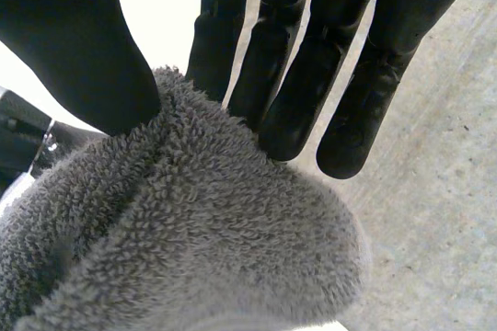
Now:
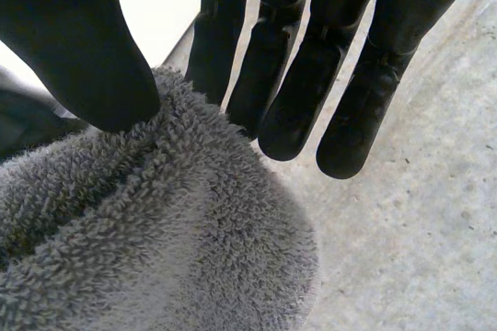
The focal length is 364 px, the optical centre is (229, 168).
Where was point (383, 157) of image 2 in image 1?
[439, 127]
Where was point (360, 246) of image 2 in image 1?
[424, 221]
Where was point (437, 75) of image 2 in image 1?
[491, 34]
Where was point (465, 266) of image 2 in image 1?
out of view
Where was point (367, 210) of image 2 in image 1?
[427, 183]
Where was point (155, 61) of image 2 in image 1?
hidden
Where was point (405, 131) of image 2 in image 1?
[460, 97]
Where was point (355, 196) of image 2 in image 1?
[413, 170]
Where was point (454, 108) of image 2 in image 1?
out of view
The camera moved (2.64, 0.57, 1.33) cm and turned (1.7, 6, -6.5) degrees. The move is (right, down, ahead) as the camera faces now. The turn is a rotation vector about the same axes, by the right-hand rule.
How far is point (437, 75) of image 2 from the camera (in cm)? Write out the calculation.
Same point in image 1: (491, 34)
Lens distortion: small
With the camera's turn undone = (491, 34) rotated by (-1.7, -6, 6.5) degrees = (447, 81)
Shift in x = 447 - 437 = 10 px
Pixels from centre = 447 - 229 = 218 px
Depth = (focal length · move right - pixels from centre · move ahead) / shift = (364 · 2.64 - 218 · 1.33) / 10 = (960.96 - 289.94) / 10 = 671.02 / 10 = 67.1 cm
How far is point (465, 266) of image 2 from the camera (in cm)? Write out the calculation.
Same point in image 1: out of view, so can't triangulate
Depth ≈ 57.8 cm
